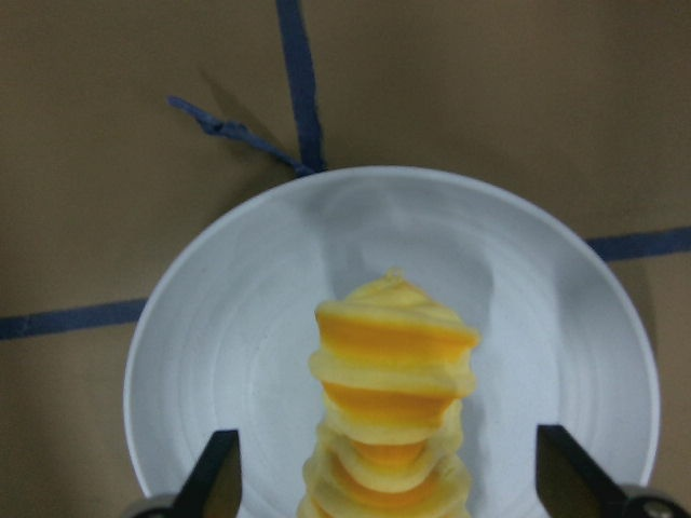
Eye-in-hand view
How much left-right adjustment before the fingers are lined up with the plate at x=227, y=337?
6.2 centimeters left

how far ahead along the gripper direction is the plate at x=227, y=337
approximately 5.0 centimeters

